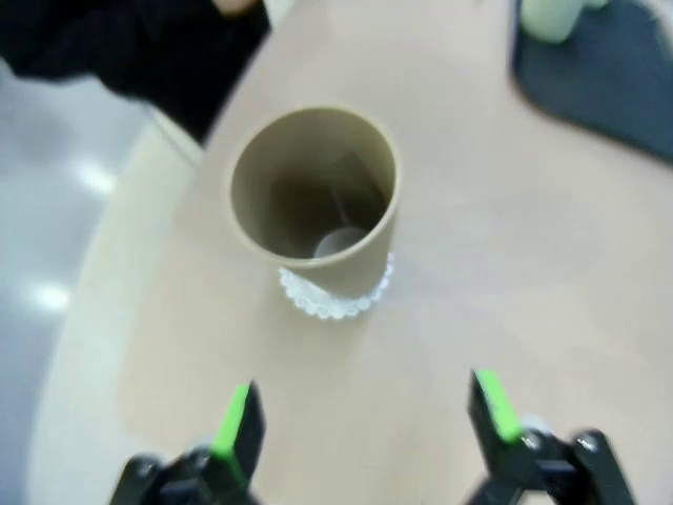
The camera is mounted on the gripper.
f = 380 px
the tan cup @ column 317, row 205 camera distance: 11.1 inches.
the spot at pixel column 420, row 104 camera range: 14.3 inches.
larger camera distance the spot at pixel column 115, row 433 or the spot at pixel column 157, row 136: The spot at pixel column 157, row 136.
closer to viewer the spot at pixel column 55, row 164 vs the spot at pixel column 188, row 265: The spot at pixel column 188, row 265.
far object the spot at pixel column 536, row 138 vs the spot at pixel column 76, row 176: The spot at pixel column 76, row 176.
